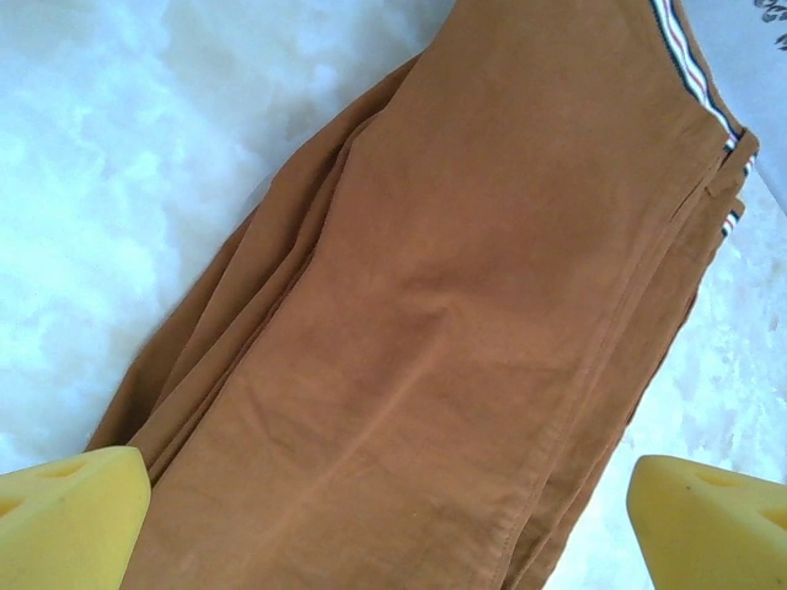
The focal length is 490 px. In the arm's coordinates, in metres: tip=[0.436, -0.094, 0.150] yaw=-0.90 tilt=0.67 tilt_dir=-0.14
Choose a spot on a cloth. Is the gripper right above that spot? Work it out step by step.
Cloth: pixel (386, 398)
Spot straight below the gripper: (244, 378)
Offset right in the picture ≈ 0.068 m
Offset up in the picture ≈ -0.016 m
Picture right, in the arm's axes = (cos(yaw), sin(yaw)) = (cos(-0.90), sin(-0.90)) = (0.622, -0.783)
Picture up, in the arm's axes = (-sin(yaw), cos(yaw)) = (0.783, 0.622)
Move = offset right × picture right + offset up × picture up = 0.068 × (0.622, -0.783) + (-0.016) × (0.783, 0.622) = (0.030, -0.063) m
New position = tip + move = (0.436, -0.094) + (0.030, -0.063) = (0.466, -0.157) m
Distance to move = √(0.030² + (-0.063)²) = 0.070 m
Lined up (within 0.02 m)? 0.070 ≥ 0.02, so no
